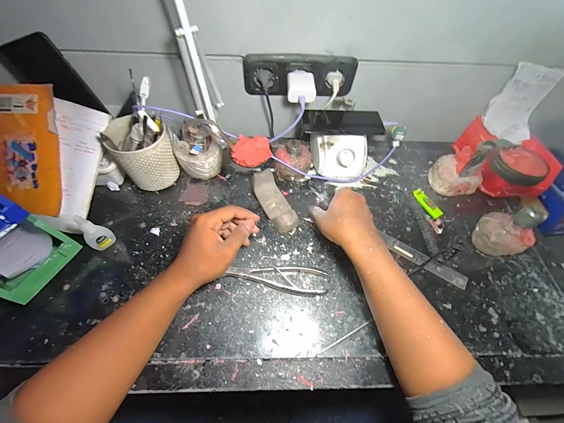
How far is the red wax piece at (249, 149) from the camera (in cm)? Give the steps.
Endpoints: (230, 154), (272, 154)
Actual span ≈ 7.0 cm
Span in the image = 272 - 230 = 42 px
Focal length ≈ 250 px
Distance from the camera = focal length * actual span / span in the image = 250 * 7.0 / 42 = 41.7 cm
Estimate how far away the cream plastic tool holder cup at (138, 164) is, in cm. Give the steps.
Endpoints: (116, 118), (174, 184)
Actual span ≈ 16.4 cm
Span in the image = sqrt((174 - 116)^2 + (184 - 118)^2) = 88 px
Distance from the camera = focal length * actual span / span in the image = 250 * 16.4 / 88 = 46.6 cm
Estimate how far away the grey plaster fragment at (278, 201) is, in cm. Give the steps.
Endpoints: (256, 172), (290, 231)
Actual span ≈ 12.8 cm
Span in the image = sqrt((290 - 256)^2 + (231 - 172)^2) = 68 px
Distance from the camera = focal length * actual span / span in the image = 250 * 12.8 / 68 = 47.1 cm
